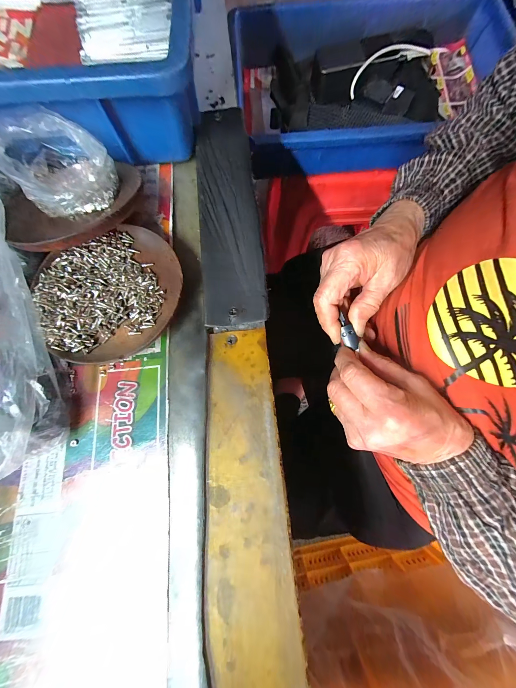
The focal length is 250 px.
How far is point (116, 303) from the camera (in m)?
0.185
